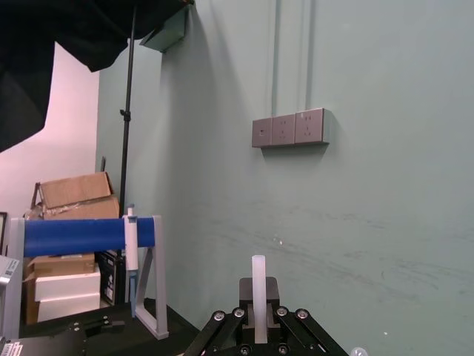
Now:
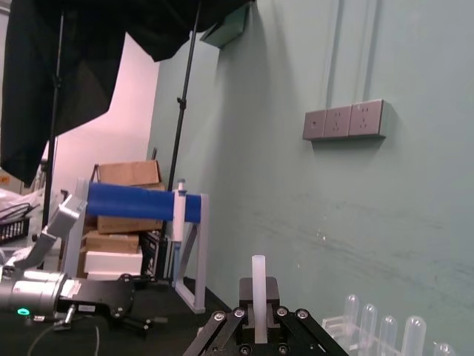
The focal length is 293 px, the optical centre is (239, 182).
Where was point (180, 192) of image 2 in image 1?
[130, 218]
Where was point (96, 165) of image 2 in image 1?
[38, 184]
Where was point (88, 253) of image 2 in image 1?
[37, 280]
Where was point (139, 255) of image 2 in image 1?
[97, 273]
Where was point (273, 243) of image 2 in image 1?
[233, 251]
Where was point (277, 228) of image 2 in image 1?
[235, 235]
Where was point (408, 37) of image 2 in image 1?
[341, 47]
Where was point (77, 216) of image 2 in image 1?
[7, 280]
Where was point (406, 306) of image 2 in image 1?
[359, 302]
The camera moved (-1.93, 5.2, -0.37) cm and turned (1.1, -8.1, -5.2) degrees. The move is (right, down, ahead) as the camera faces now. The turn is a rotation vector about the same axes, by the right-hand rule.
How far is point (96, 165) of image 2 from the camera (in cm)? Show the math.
Same point in image 1: (38, 184)
Lens distortion: small
Corrected for the turn = (38, 184) rotated by (-1.1, 8.1, 5.2) degrees = (94, 174)
Disparity in y = 174 - 165 = 9 px, too small to triangulate
Depth ≈ 177.6 cm
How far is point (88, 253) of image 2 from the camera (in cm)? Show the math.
Same point in image 1: (37, 280)
Lens distortion: small
Corrected for the turn = (37, 280) rotated by (-1.1, 8.1, 5.2) degrees = (85, 262)
Disparity in y = 262 - 253 = 9 px, too small to triangulate
Depth ≈ 164.4 cm
